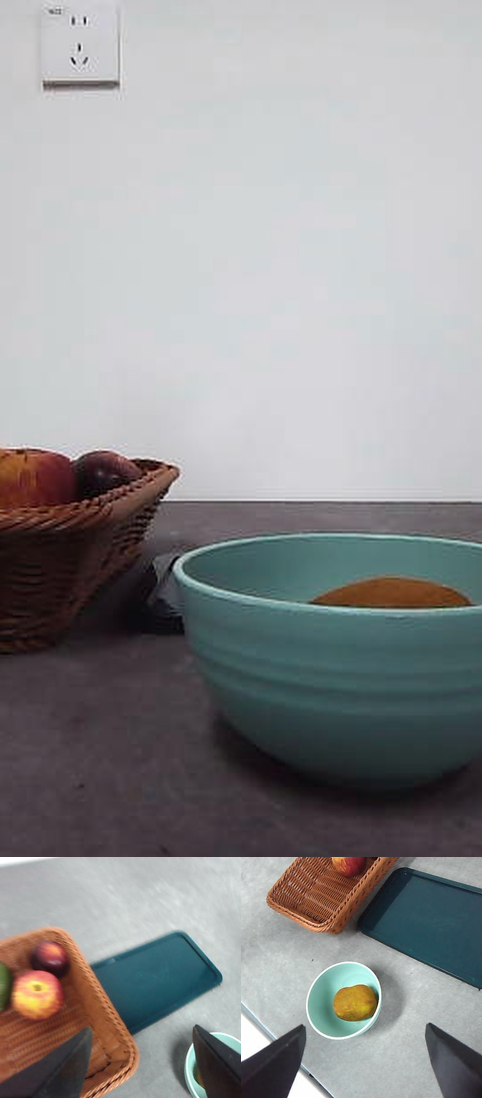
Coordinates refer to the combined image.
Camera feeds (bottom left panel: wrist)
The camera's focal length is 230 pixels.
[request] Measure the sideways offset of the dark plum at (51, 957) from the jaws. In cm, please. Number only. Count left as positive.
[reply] 15.2
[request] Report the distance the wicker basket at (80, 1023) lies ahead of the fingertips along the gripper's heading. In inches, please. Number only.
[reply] 9.1
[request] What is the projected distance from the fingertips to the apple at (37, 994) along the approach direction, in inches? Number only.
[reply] 7.7
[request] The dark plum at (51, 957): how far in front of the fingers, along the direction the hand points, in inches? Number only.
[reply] 10.1
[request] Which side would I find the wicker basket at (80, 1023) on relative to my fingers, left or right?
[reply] left
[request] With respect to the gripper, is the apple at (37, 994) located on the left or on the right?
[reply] left
